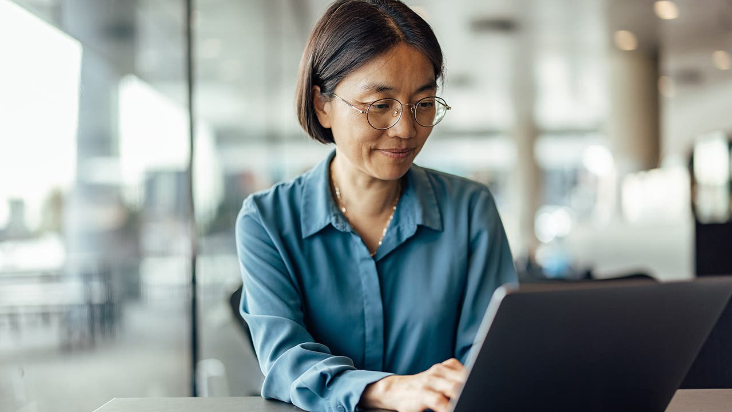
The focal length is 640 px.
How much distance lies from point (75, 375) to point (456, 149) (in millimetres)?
15257

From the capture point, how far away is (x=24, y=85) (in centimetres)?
173

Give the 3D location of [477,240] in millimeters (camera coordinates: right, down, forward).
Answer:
(223, 69, 1285)

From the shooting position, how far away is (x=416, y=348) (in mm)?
1209

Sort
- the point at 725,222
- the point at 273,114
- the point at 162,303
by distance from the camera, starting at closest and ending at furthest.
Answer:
the point at 725,222, the point at 162,303, the point at 273,114

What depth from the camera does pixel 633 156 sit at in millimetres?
8805

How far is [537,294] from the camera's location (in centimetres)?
62

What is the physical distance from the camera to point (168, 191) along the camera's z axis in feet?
9.74

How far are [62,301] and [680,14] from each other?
706 cm

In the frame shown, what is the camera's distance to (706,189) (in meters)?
12.3

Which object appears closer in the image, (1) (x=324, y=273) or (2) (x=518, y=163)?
(1) (x=324, y=273)

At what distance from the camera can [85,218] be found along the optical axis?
2.12 meters

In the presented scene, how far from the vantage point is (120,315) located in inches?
95.1

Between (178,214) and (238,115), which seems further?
(238,115)

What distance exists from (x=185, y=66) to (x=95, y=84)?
101cm

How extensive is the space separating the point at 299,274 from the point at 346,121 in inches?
11.9

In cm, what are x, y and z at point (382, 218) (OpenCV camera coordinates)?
(3, 3, 132)

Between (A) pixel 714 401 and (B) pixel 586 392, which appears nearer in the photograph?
(B) pixel 586 392

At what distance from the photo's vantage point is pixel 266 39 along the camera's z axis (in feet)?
17.6

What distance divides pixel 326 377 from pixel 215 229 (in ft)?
9.98

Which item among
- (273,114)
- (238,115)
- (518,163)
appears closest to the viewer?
(238,115)

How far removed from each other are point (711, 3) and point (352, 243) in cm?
675

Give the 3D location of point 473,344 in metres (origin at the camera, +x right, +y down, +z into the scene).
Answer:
(0.20, 0.26, 1.22)
